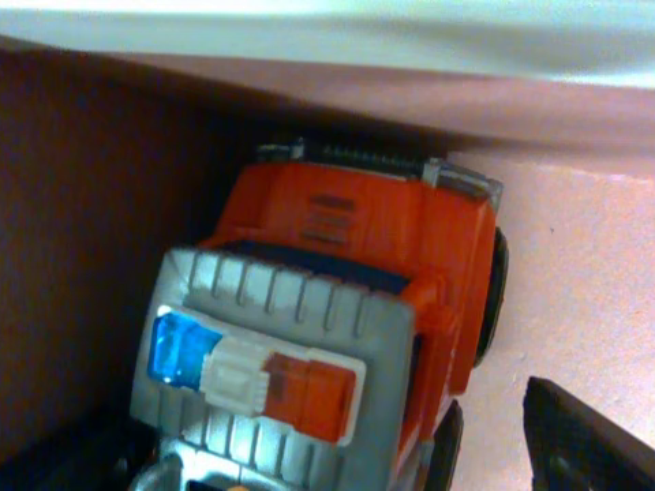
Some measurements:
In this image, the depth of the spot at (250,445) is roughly 7cm.
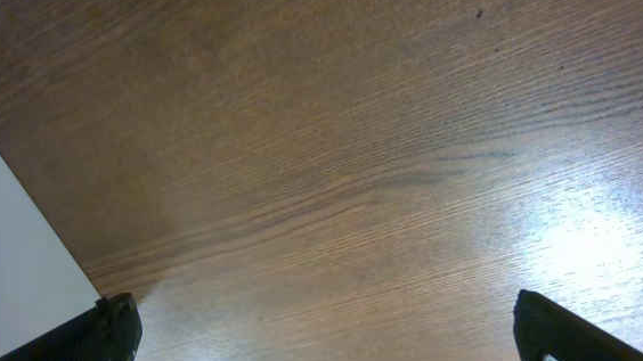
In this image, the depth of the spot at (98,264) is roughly 32cm.
